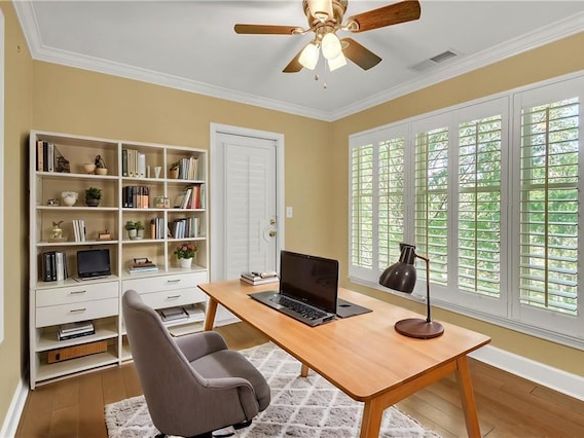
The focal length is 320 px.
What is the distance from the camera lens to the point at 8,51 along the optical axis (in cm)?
185

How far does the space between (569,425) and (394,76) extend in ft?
9.52

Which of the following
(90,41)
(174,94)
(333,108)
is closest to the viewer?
(90,41)

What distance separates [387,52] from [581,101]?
4.51 ft

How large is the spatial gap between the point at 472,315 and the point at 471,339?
1.55m

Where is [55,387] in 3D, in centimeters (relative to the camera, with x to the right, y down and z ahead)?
(-166, 118, 233)

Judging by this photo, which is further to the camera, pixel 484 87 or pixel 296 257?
pixel 484 87

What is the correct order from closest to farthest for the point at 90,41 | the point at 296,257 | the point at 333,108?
1. the point at 296,257
2. the point at 90,41
3. the point at 333,108

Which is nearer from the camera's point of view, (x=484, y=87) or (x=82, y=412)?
(x=82, y=412)

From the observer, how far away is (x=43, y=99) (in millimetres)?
2655

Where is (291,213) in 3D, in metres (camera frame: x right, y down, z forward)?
(0.00, -0.07, 3.99)

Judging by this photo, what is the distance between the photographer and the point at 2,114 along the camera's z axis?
5.65ft

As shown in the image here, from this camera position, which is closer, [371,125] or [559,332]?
[559,332]

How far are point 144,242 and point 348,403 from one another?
2055mm

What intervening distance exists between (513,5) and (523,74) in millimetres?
588

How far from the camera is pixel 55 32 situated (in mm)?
2388

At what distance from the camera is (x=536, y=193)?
2269 mm

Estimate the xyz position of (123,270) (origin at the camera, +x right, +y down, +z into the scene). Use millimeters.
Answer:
(-1482, 459, 2904)

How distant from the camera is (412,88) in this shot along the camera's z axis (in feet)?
10.4

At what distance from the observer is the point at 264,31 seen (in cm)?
178

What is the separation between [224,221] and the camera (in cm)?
355

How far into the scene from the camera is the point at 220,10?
2.09m

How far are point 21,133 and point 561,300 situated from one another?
12.6 feet
